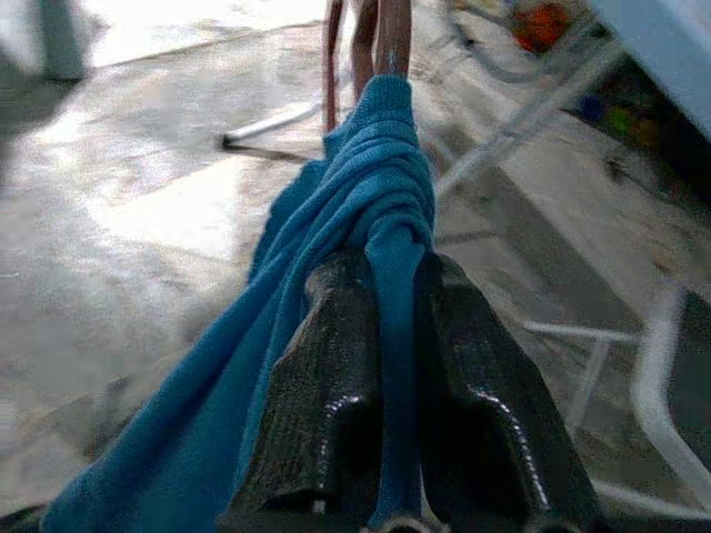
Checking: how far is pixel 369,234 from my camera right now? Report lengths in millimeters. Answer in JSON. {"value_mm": 91}
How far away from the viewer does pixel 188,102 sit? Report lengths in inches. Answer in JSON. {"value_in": 39.2}
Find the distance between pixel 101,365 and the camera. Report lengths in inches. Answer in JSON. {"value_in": 27.9}
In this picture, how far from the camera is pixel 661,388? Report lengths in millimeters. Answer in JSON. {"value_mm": 675}
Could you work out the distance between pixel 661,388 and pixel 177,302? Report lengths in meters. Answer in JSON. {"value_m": 0.794}
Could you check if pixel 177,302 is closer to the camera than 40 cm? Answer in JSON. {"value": false}
